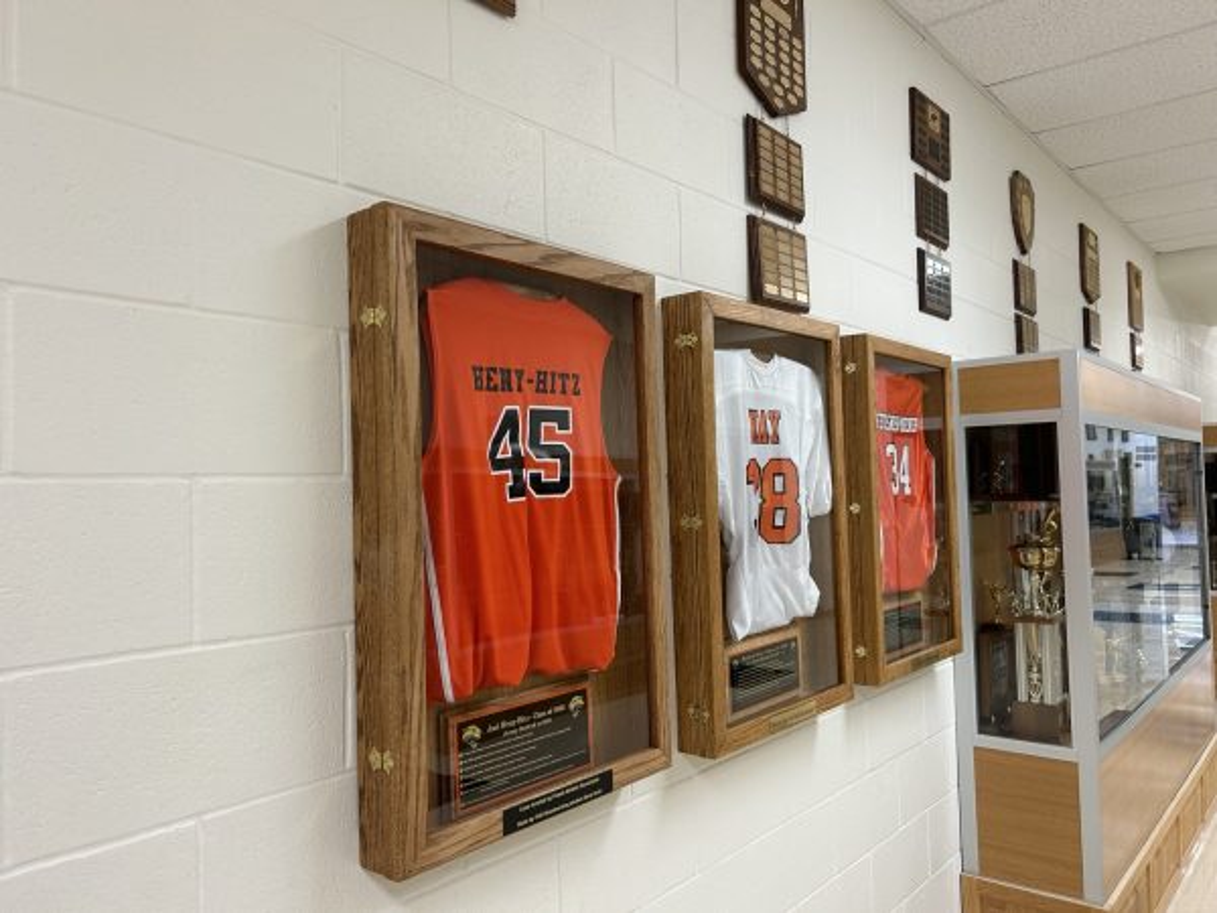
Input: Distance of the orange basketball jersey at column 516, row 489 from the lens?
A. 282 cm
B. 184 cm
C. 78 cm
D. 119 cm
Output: B. 184 cm
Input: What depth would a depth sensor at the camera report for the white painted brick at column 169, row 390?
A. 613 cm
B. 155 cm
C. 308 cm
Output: B. 155 cm
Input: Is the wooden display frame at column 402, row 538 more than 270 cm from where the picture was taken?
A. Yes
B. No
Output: B. No
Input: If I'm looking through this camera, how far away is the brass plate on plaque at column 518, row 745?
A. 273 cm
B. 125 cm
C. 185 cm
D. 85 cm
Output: C. 185 cm
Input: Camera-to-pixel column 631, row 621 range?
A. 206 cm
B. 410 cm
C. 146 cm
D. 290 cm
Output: A. 206 cm
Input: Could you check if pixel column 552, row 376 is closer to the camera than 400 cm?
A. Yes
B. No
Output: A. Yes
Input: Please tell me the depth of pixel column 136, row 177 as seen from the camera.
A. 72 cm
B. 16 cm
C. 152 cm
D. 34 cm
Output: C. 152 cm
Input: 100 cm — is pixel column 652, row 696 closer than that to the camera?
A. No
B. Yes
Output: A. No
